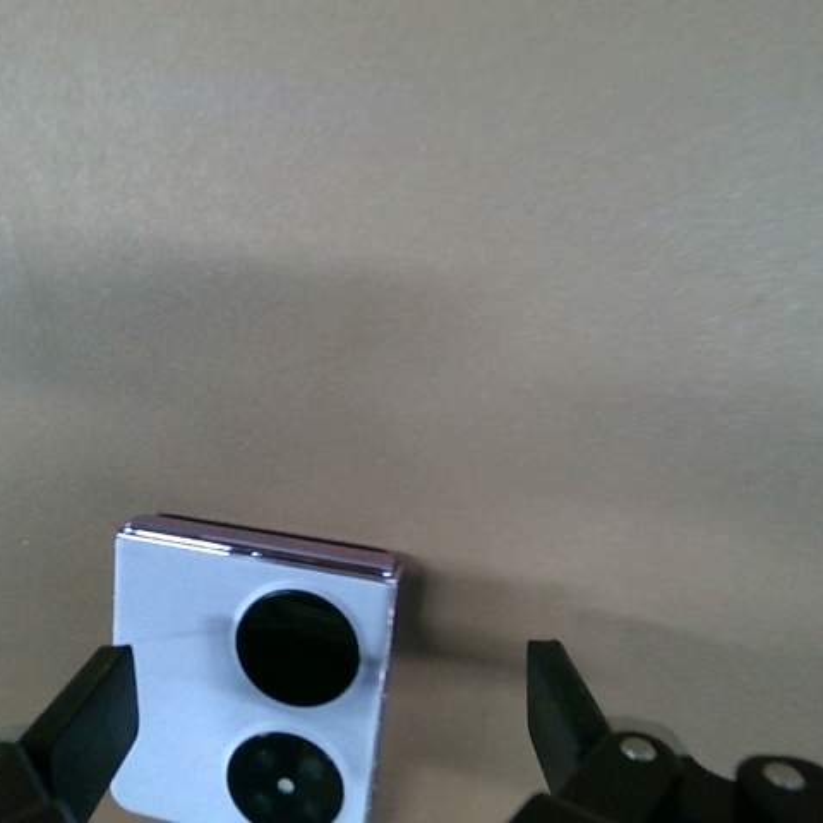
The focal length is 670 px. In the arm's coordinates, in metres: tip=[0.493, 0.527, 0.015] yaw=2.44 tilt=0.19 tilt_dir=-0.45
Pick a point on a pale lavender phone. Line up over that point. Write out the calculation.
Pale lavender phone: at (254, 688)
Going straight down, the gripper lands at: (332, 655)
Gap right in the image ≈ -0.019 m
Gap up in the image ≈ -0.010 m
Image right, in the arm's axes = (cos(yaw), sin(yaw)) = (cos(2.44), sin(2.44)) = (-0.764, 0.645)
Image up, in the arm's axes = (-sin(yaw), cos(yaw)) = (-0.645, -0.764)
Move = gap right × image right + gap up × image up = -0.019 × (-0.764, 0.645) + (-0.010) × (-0.645, -0.764) = (0.021, -0.005) m
Goal = tip + move = (0.493, 0.527) + (0.021, -0.005) = (0.514, 0.522) m
Distance to move = √(0.021² + (-0.005)²) = 0.022 m
Already lined up (within 0.02 m)? 0.022 ≥ 0.02, so no
